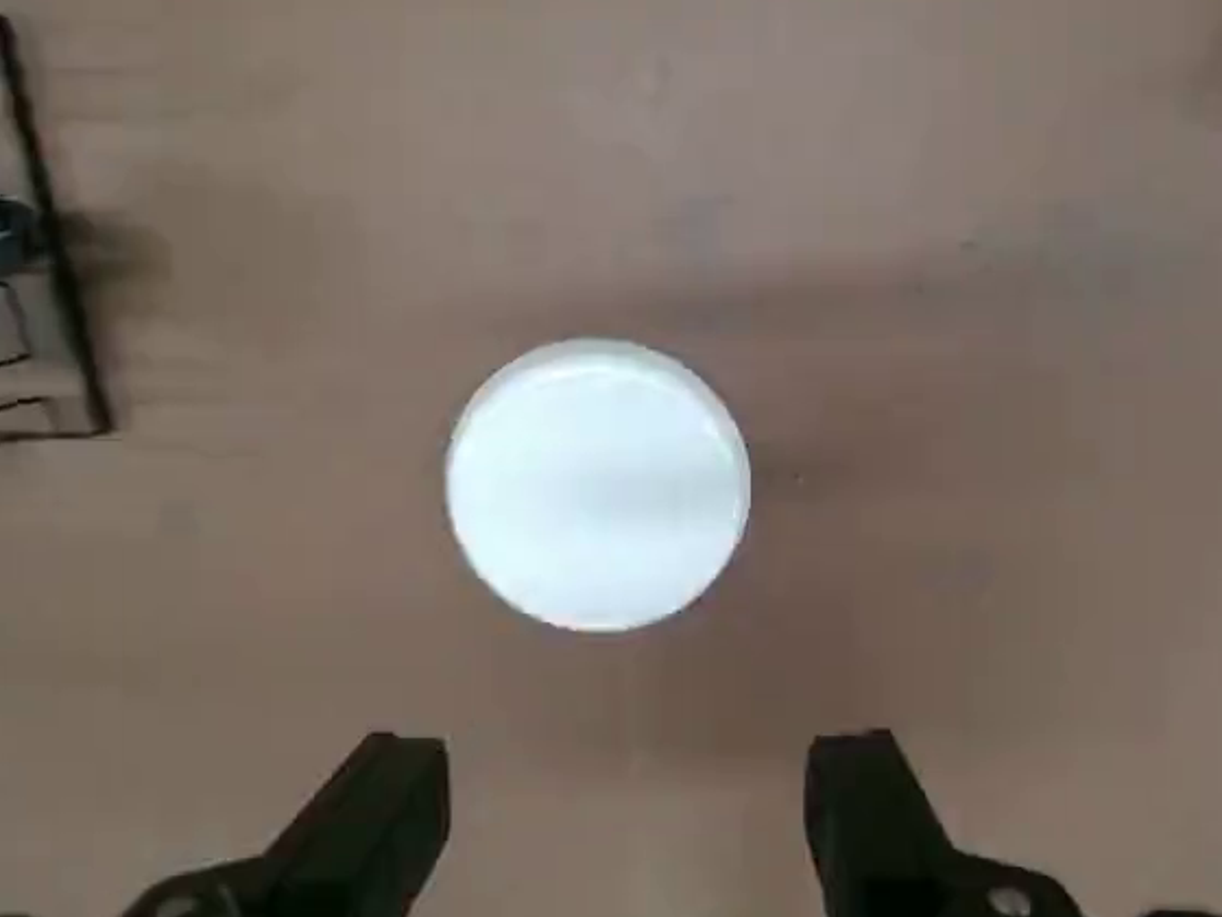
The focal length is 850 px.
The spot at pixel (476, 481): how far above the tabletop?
around 0.9 inches
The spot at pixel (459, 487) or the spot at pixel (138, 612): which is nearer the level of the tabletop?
the spot at pixel (138, 612)
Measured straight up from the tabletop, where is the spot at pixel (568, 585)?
around 0.9 inches
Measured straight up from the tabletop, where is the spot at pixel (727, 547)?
around 0.8 inches
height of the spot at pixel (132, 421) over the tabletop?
around 0.0 inches
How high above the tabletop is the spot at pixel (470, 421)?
around 0.7 inches
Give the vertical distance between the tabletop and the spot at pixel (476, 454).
around 0.9 inches
